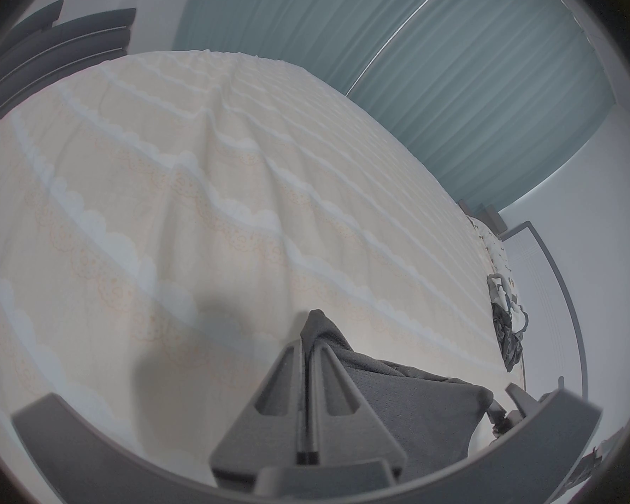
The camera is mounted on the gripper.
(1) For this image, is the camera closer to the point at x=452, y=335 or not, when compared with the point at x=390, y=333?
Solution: no
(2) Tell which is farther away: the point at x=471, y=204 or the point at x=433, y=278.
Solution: the point at x=471, y=204
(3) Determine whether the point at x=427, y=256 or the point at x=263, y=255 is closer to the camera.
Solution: the point at x=263, y=255
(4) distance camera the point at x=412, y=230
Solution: 29.9 centimeters
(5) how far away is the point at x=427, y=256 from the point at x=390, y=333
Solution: 19.3 centimeters
